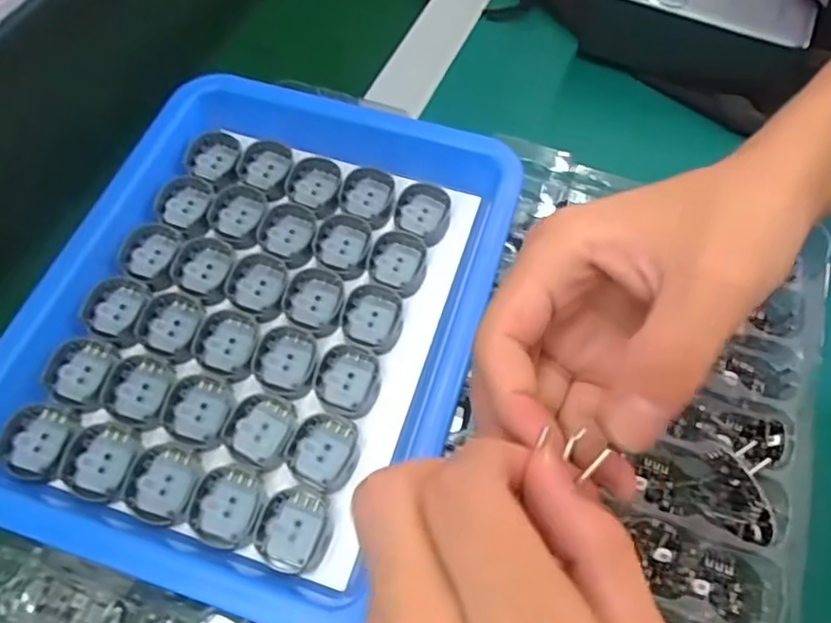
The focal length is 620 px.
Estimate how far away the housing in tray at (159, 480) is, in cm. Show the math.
Endpoints: (179, 446), (146, 521)
Real size: about 3.1 cm
Size in the image = sqrt((179 - 146)^2 + (521 - 446)^2) = 82 px
Depth = focal length * real size / size in the image = 620 * 3.1 / 82 = 23.4 cm
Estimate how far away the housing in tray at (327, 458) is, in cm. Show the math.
Endpoints: (341, 417), (308, 484)
Real size: about 2.9 cm
Size in the image = sqrt((341 - 308)^2 + (484 - 417)^2) = 75 px
Depth = focal length * real size / size in the image = 620 * 2.9 / 75 = 24.0 cm
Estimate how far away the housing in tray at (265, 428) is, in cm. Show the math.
Endpoints: (278, 398), (248, 463)
Real size: about 2.8 cm
Size in the image = sqrt((278 - 248)^2 + (463 - 398)^2) = 72 px
Depth = focal length * real size / size in the image = 620 * 2.8 / 72 = 24.1 cm
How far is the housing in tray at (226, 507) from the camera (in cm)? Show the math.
Endpoints: (240, 467), (211, 546)
Real size: about 3.1 cm
Size in the image = sqrt((240 - 211)^2 + (546 - 467)^2) = 84 px
Depth = focal length * real size / size in the image = 620 * 3.1 / 84 = 22.9 cm
